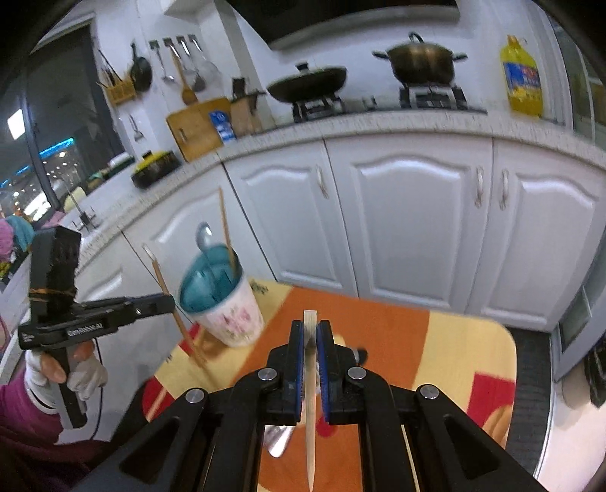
Query: Report the depth value at the spot at (263,317). Roughly is fine.
Result: 423 millimeters
Query: Report the depth value at the spot at (141,275). Roughly is fine.
Result: 622 millimeters
Query: Report the depth value at the spot at (467,245). Roughly is fine.
Result: 551 millimeters
Query: Report the depth value at the spot at (302,201). Roughly is fine.
Result: 764 millimeters
Query: Report the depth value at the spot at (284,363). Roughly is fine.
Result: 92 millimeters
Query: Report the depth value at the spot at (431,299). Roughly is fine.
Result: 761 millimeters
